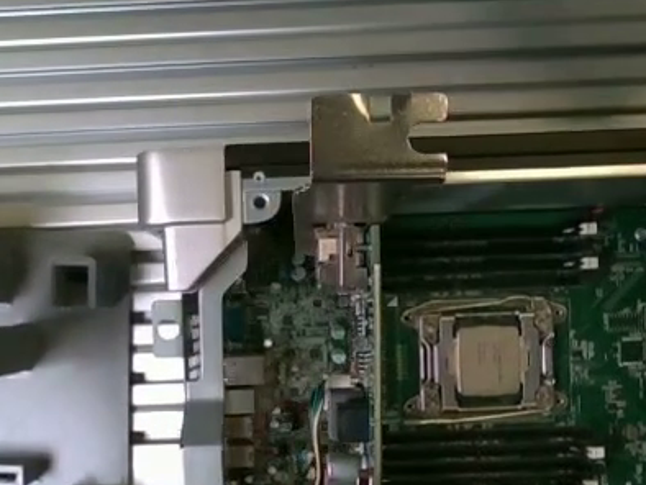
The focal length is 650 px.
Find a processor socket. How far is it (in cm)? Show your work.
Pixel: (487, 364)
Edge pixels: (420, 361), (551, 356)
Span in the image = sqrt((551 - 420)^2 + (361 - 356)^2) = 131 px
True span: about 8.1 cm
Distance = focal length * true span / span in the image = 650 * 8.1 / 131 = 40.2 cm
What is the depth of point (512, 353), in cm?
39.3
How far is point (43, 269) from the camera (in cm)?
41.7
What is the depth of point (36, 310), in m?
0.418
